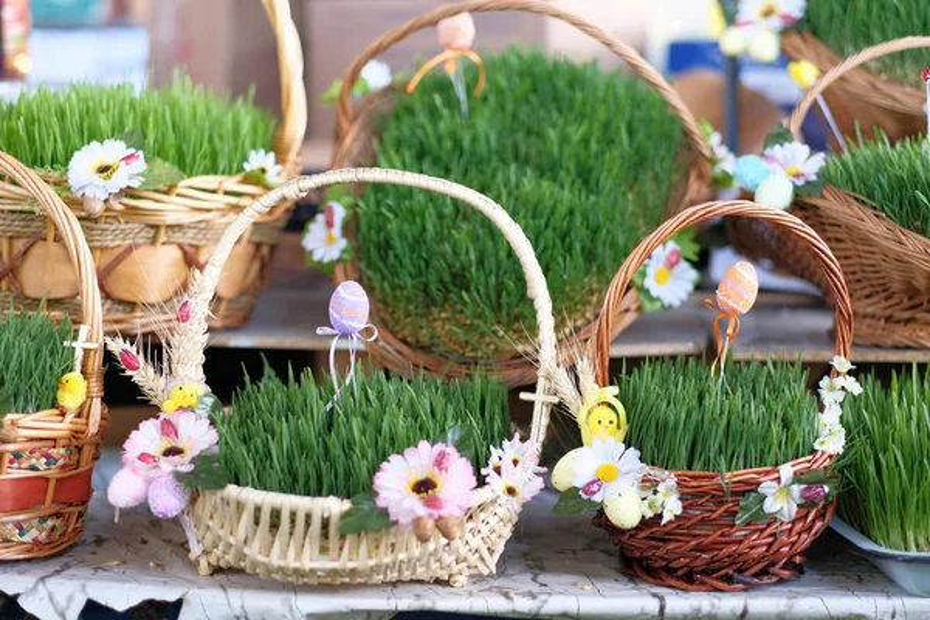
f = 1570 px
Question: Estimate the distance that separates the basket handle at (x=420, y=183) and the brown wicker basket at (x=716, y=493).
Answer: They're about 29.8 cm apart.

Question: teleop here, will the artificial flower at (x=425, y=484) fit between the pads at 3.7 cm open? Return a boolean.
Answer: false

Question: How far is the artificial flower at (x=425, y=484) from me, looking through this camera?
Answer: Depth: 104.0 cm.

Question: Let me know the depth of the basket handle at (x=420, y=183).
Answer: It's roughly 110.8 cm from the lens.

Question: From this photo, how wide is the woven straw basket at (x=318, y=520)?
Answer: Maybe 20.5 cm.

Question: What depth does the camera see the woven straw basket at (x=318, y=520) at?
Answer: I'd estimate 104.1 cm.

